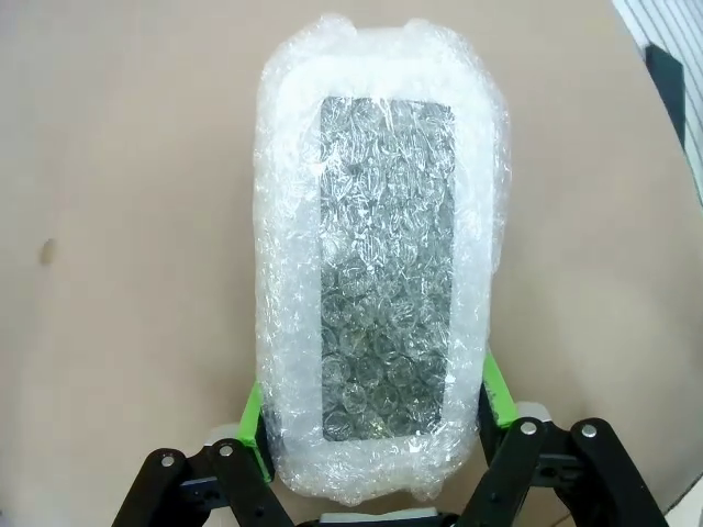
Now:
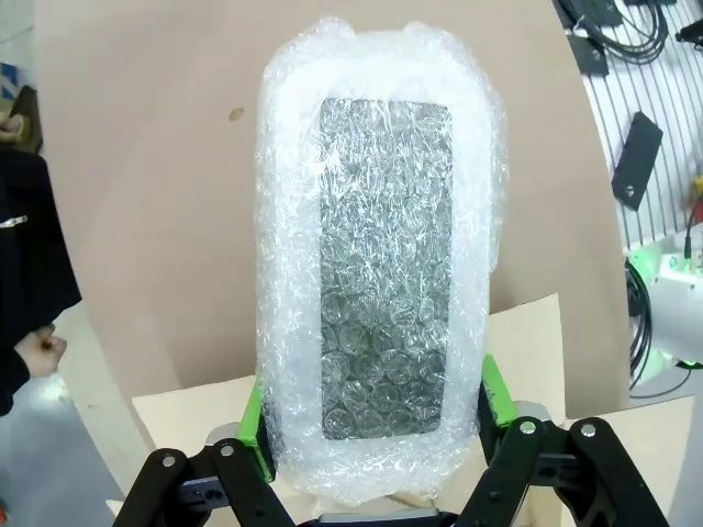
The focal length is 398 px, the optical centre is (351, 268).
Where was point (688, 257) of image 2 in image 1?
out of view
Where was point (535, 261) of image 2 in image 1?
[614, 341]
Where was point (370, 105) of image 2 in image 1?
moved
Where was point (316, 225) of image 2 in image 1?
moved
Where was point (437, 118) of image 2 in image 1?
moved
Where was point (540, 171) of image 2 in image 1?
[601, 192]
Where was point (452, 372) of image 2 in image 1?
moved
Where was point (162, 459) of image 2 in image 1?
on the gripper
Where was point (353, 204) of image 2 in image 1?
moved
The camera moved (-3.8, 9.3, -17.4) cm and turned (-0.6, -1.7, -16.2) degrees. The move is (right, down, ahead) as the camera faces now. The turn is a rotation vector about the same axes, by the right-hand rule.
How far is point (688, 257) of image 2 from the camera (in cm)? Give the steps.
Match in image 1: out of view, so can't triangulate
Depth ~ 46.2 cm
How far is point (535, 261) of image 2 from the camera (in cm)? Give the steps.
Match in image 1: (614, 341)
Lens distortion: too large to triangulate
Depth ~ 37.2 cm
